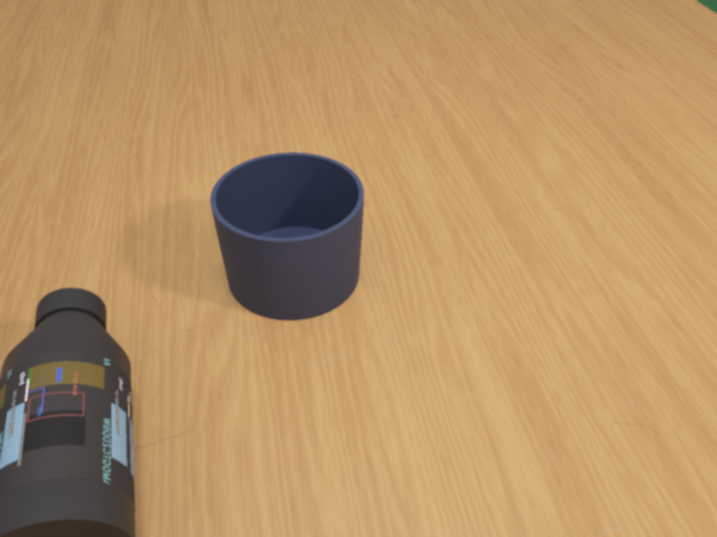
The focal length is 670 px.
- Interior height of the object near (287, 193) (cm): 4.7
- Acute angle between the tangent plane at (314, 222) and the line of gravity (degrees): 3
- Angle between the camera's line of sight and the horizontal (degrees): 42
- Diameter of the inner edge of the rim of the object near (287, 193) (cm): 7.1
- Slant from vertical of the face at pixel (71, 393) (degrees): 71
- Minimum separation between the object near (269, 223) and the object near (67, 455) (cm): 6.0
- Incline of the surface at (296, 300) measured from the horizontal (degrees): 87
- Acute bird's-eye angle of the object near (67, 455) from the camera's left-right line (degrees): 75
